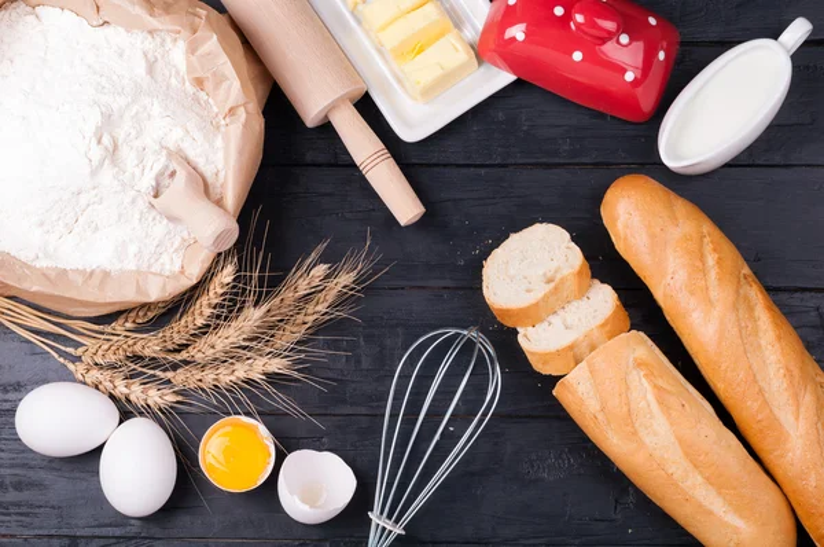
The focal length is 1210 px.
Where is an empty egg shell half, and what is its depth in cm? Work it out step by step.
Position in the image: (315, 485)
Edge pixels: (278, 491), (356, 481)
Apparent span = √((356 − 278)² + (491 − 481)²) = 79 px
Physical span ≈ 4.4 cm
Distance = focal length × physical span / apparent span = 1210 × 4.4 / 79 = 67.4 cm
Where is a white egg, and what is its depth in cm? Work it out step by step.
Position in the image: (65, 419)
Edge pixels: (15, 422), (118, 417)
Apparent span = √((118 − 15)² + (422 − 417)²) = 103 px
Physical span ≈ 5.7 cm
Distance = focal length × physical span / apparent span = 1210 × 5.7 / 103 = 67.0 cm
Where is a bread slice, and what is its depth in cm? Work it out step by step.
Position in the image: (534, 275)
Edge pixels: (489, 307), (576, 245)
Apparent span = √((576 − 489)² + (307 − 245)²) = 107 px
Physical span ≈ 5.9 cm
Distance = focal length × physical span / apparent span = 1210 × 5.9 / 107 = 66.7 cm
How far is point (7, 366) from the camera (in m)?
0.710
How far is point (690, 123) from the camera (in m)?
0.684
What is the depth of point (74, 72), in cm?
64.8
